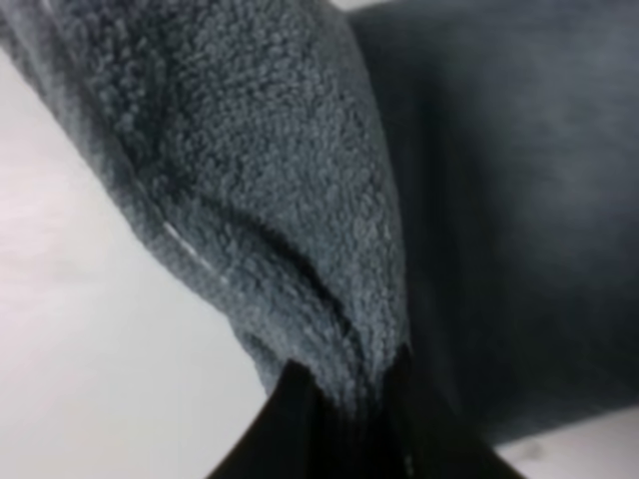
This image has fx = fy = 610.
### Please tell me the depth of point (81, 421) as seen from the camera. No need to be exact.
About 26 cm from the camera.

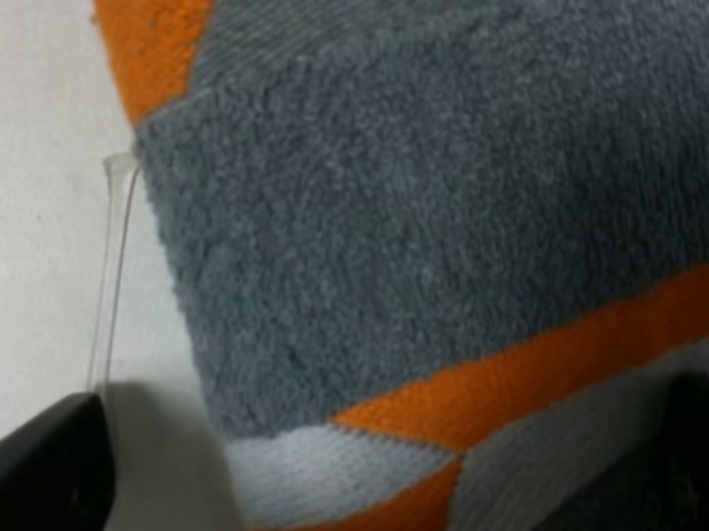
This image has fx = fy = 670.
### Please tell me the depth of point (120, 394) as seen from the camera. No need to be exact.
About 12 cm from the camera.

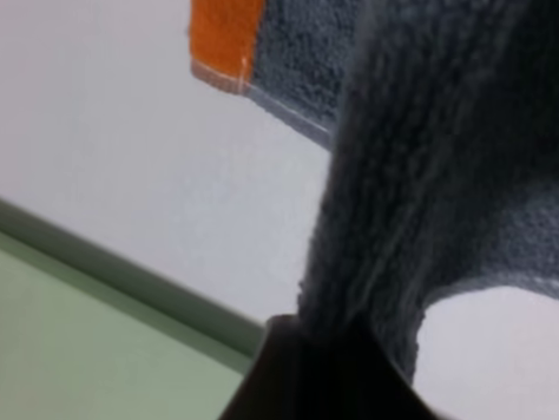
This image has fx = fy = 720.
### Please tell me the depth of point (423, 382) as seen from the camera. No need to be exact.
About 23 cm from the camera.

